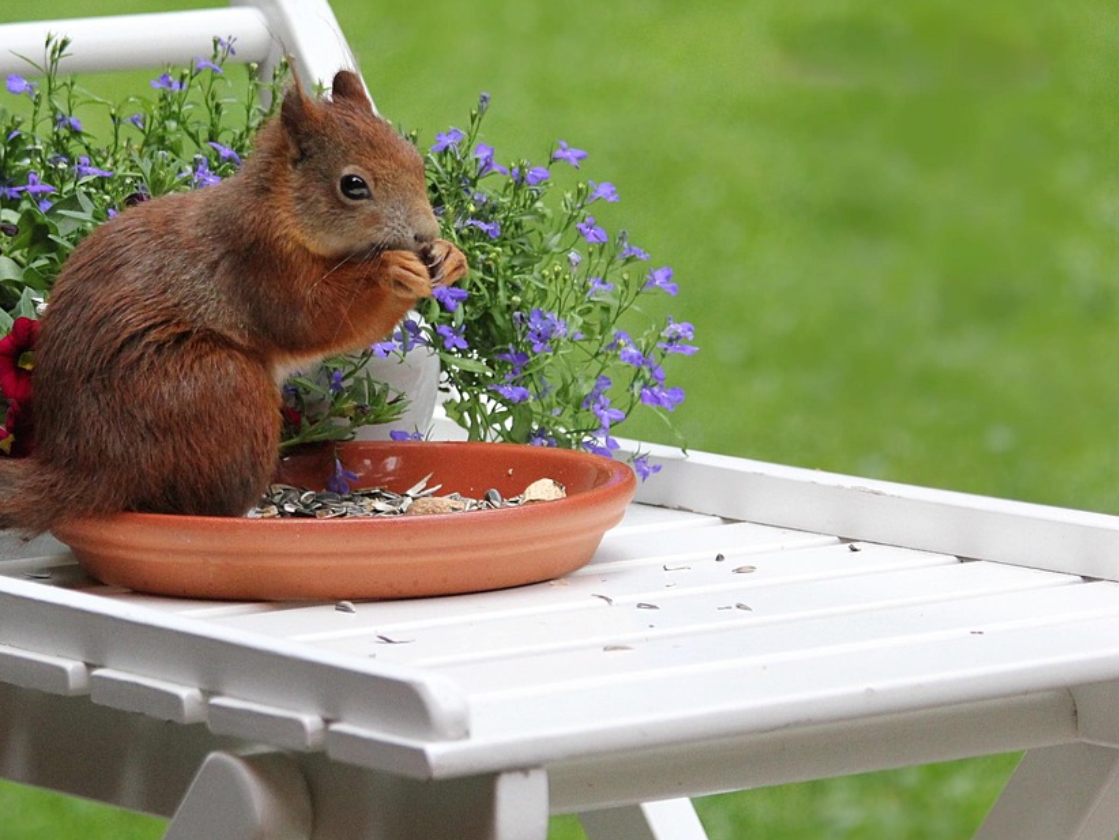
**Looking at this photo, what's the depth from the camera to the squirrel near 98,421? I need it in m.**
1.394 metres

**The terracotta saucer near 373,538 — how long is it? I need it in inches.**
8.5 inches

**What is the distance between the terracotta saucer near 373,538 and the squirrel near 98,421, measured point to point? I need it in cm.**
11.8 centimetres

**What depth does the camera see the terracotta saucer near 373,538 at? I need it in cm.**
136.9 centimetres

